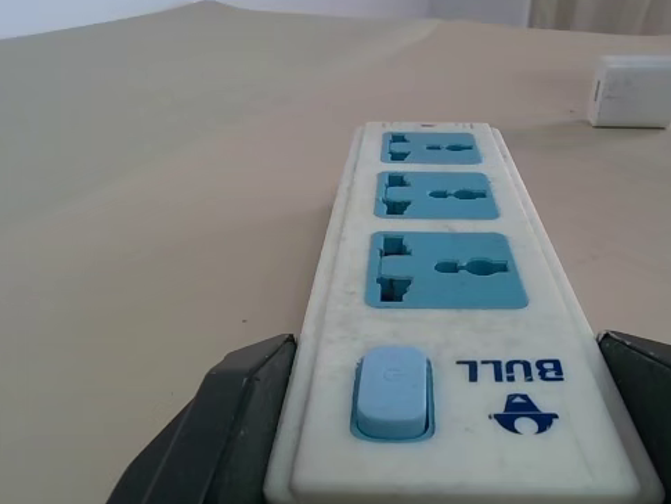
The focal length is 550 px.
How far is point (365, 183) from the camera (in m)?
0.163
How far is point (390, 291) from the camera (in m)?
0.121
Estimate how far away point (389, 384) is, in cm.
8.4
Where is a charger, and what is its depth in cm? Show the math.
Pixel: (635, 92)
Edges: (638, 54), (638, 128)
Apparent span = 128 - 54 = 74 px
True span ≈ 3.9 cm
Distance from the camera = focal length · true span / apparent span = 550 · 3.9 / 74 = 29.0 cm
